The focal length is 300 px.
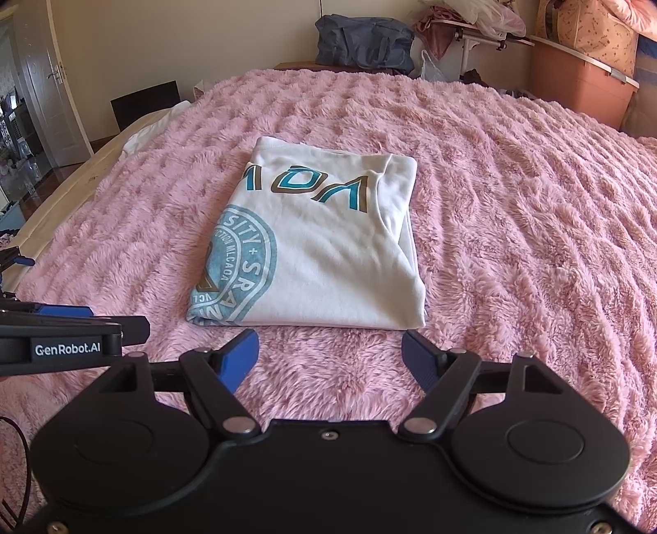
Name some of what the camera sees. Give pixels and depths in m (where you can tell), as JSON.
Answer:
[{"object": "dark bag", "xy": [365, 42], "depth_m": 1.273}, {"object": "orange storage box", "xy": [579, 88]}, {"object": "door", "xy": [49, 82]}]

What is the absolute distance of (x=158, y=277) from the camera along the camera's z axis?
0.33 meters

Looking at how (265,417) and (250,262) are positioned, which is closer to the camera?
(265,417)

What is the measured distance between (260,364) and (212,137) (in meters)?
0.49

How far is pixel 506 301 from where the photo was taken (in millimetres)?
290

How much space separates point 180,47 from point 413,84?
5.597 feet

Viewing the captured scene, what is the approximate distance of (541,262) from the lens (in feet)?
1.07

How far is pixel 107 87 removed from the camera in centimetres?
167.3

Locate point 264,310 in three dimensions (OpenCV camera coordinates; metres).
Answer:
(-0.061, 0.044, 0.282)

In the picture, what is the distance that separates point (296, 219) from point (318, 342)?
150 mm

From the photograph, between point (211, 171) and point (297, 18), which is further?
point (297, 18)

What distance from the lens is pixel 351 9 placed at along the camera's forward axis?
1285 millimetres

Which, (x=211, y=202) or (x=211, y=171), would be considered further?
(x=211, y=171)

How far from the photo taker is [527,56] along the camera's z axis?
117.7 centimetres

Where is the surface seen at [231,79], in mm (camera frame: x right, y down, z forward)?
(-330, -623, 858)

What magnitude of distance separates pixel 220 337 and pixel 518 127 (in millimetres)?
755

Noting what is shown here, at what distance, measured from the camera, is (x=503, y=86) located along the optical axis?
1358 millimetres

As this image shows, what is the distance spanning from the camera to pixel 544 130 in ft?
1.92
